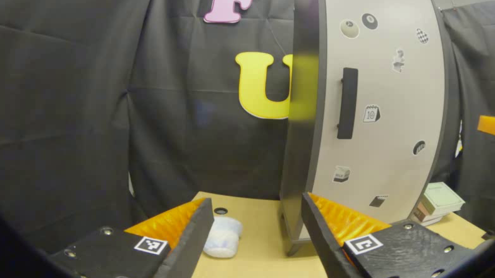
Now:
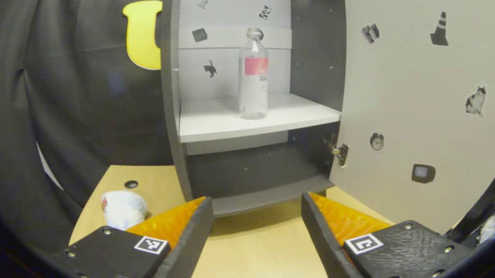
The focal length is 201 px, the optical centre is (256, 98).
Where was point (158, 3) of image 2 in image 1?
[268, 56]
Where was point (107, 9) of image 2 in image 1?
[219, 54]
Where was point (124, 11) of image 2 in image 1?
[236, 58]
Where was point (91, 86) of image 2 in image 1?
[199, 122]
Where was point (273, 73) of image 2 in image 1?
hidden
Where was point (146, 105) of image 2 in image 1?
[250, 146]
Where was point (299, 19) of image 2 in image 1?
hidden
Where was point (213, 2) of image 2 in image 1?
hidden
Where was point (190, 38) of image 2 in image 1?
hidden
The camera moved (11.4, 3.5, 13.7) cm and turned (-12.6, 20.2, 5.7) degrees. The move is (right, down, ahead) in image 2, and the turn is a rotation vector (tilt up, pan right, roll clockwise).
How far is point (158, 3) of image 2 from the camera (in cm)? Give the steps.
In image 1: (268, 56)
Lens distortion: too large to triangulate
Depth ~ 64.9 cm
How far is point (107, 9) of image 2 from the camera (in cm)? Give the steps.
In image 1: (219, 54)
Lens distortion: too large to triangulate
Depth ~ 57.2 cm
